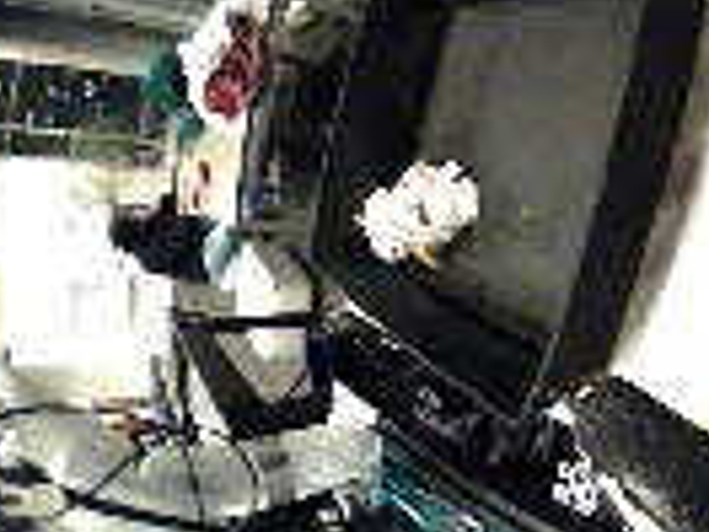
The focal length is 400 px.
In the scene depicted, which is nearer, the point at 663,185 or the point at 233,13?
the point at 663,185

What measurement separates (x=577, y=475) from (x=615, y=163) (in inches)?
13.16

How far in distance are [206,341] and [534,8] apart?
1.240 metres

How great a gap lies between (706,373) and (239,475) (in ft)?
1.844

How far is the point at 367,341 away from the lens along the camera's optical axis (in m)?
1.561

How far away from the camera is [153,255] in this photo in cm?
305.7

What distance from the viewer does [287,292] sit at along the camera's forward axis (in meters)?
2.388

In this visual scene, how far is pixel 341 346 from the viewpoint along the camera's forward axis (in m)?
1.568

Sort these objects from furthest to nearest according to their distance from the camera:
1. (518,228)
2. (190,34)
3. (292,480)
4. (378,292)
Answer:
(190,34) → (292,480) → (378,292) → (518,228)

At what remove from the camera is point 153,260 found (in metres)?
3.070

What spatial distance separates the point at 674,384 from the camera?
0.276 meters

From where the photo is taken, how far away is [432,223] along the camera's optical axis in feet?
1.520

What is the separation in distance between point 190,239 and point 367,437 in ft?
9.692

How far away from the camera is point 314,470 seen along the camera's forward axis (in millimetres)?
574

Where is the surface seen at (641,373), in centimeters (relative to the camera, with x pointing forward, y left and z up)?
(30.5, -25.8, -10.9)

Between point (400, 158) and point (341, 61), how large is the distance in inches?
82.55

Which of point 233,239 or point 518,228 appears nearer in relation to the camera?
point 518,228

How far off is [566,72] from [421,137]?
0.810 feet

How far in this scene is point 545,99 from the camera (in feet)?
1.262

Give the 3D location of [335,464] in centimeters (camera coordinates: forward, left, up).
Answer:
(58.6, 4.2, -29.0)

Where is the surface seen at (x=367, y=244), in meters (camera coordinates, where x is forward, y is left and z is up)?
(0.600, -0.018, 0.031)

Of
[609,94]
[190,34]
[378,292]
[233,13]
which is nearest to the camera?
[609,94]

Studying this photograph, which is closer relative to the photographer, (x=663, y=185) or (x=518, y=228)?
(x=663, y=185)
